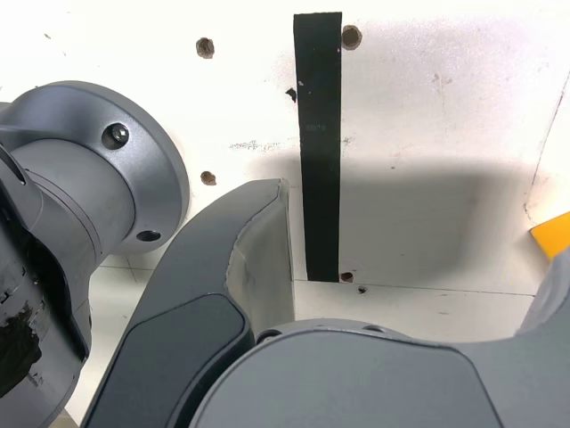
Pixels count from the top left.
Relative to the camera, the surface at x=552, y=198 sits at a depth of 170 millimetres.
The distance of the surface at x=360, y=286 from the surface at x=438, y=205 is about 72 millimetres.
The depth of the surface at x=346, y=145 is 172 millimetres.
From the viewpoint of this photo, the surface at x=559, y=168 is 161 millimetres away.
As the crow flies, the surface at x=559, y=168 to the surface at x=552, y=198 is 17 millimetres.
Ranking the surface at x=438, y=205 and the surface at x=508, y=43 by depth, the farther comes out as the surface at x=438, y=205.
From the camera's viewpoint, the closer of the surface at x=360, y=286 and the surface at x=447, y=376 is the surface at x=447, y=376.
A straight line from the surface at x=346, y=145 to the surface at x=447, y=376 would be 134 millimetres long.
